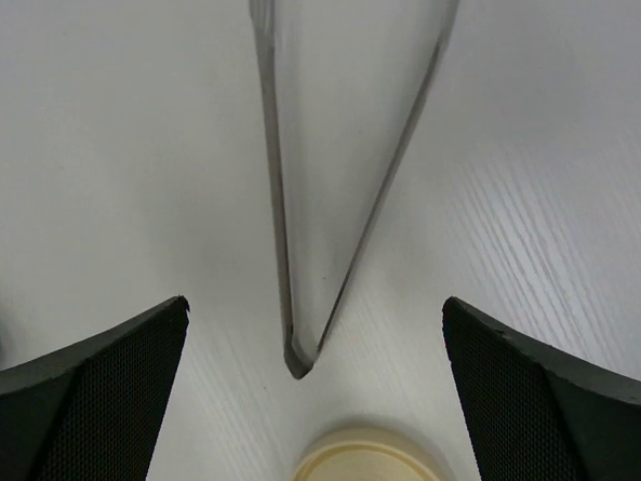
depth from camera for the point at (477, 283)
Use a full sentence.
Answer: From where the picture was taken, the point at (477, 283) is about 27 centimeters away.
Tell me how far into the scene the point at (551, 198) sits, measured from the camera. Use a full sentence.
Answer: The point at (551, 198) appears at a camera distance of 25 centimeters.
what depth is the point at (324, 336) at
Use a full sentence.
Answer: The point at (324, 336) sits 29 centimeters from the camera.
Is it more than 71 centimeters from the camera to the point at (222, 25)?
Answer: No.
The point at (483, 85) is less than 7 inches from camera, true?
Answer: No.
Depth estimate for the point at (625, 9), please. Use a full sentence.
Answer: Relative to the camera, the point at (625, 9) sits at a depth of 25 centimeters.
